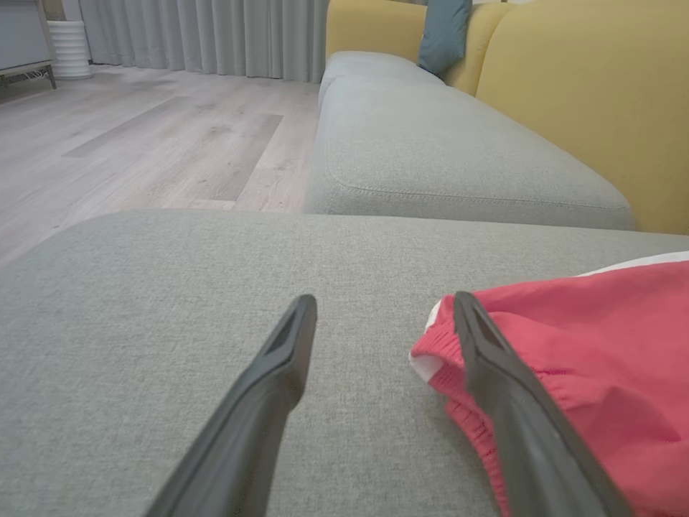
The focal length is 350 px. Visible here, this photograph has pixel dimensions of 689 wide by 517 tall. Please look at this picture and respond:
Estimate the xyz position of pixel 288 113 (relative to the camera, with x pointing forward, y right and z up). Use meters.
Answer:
(2.293, -0.345, 0.918)

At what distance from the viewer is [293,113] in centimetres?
230.9

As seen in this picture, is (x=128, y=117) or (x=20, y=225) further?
(x=128, y=117)

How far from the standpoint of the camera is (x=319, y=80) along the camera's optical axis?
11.051 feet

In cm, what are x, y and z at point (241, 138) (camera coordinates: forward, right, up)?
(176.9, -49.1, 57.9)

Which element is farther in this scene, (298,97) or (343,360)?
(298,97)

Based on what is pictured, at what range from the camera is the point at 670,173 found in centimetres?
52.7

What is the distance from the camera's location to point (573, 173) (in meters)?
0.59

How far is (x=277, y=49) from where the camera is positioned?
3268 millimetres

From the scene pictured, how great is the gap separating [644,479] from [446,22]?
1863mm

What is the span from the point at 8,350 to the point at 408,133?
614 mm

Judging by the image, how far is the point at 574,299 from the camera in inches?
7.83

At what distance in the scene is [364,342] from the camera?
0.20m

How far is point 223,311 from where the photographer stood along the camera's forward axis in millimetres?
224

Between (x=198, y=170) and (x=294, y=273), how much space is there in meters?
1.30

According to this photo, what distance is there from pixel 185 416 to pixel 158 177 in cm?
135.3

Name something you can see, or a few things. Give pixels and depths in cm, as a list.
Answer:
- white ribbed cylinder [70, 49]: 257.0 cm
